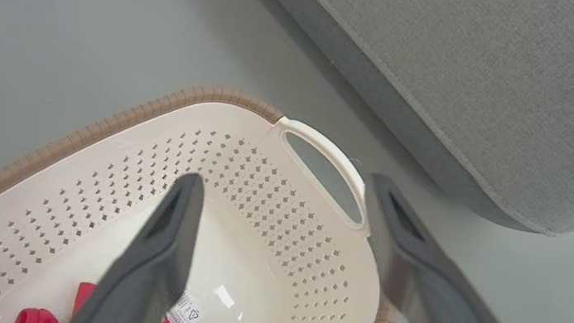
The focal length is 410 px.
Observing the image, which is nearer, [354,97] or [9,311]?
[9,311]

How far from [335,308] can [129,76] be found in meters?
0.285

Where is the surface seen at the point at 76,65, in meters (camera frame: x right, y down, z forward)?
(-0.198, -0.091, 0.371)

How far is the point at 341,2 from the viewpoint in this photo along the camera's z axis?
38.9 centimetres

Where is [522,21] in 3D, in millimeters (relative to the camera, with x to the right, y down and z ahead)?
(171, -102, 300)

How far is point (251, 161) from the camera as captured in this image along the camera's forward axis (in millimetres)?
324

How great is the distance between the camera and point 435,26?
341 millimetres

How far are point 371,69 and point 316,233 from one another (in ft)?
0.600

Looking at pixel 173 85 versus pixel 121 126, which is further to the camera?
pixel 173 85

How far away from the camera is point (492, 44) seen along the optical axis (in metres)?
0.319

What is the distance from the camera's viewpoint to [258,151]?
312mm

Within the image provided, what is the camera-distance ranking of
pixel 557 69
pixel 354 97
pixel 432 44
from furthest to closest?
1. pixel 354 97
2. pixel 432 44
3. pixel 557 69

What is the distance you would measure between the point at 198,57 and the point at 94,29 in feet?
0.348

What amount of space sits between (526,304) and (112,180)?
46.9cm

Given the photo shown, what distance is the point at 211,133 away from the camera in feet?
1.002

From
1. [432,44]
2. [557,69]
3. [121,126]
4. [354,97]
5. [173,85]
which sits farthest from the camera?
[354,97]

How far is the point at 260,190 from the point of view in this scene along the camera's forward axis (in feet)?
1.105

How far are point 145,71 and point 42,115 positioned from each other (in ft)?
0.344

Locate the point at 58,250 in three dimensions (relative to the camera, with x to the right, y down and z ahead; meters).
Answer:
(-0.165, 0.064, 0.284)

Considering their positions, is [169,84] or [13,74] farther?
[169,84]

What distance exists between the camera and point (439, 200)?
0.486 metres

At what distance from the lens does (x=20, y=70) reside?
34.6 cm

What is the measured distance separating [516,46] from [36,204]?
34.7 centimetres
